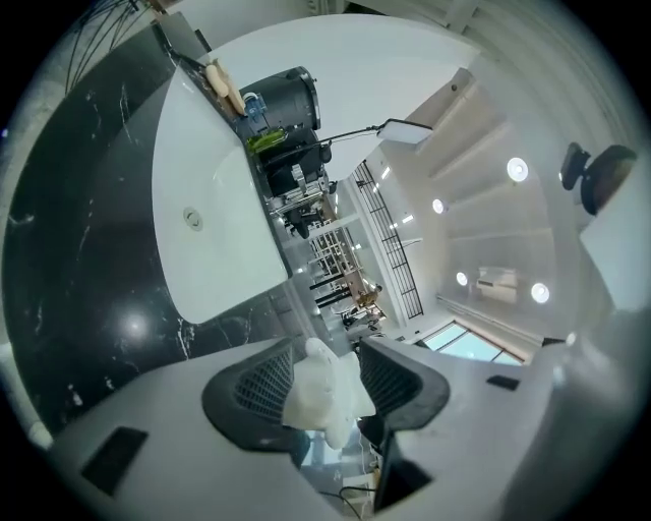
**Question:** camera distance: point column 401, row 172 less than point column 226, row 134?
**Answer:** no

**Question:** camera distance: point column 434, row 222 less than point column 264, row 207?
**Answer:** no

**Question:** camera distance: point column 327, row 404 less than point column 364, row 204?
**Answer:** yes

